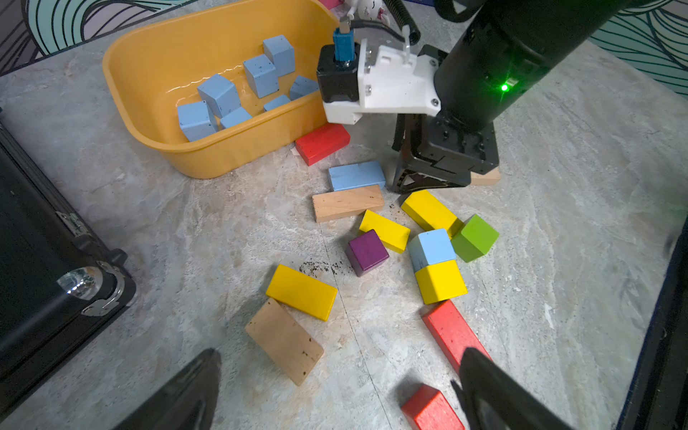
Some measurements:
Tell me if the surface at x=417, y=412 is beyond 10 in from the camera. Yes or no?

no

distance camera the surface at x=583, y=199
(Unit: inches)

~12.1 in

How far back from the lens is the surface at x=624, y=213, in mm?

~304 mm

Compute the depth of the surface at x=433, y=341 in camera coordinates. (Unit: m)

~0.226 m

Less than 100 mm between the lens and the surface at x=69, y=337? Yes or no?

no

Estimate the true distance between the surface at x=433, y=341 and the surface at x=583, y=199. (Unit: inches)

~10.7 in

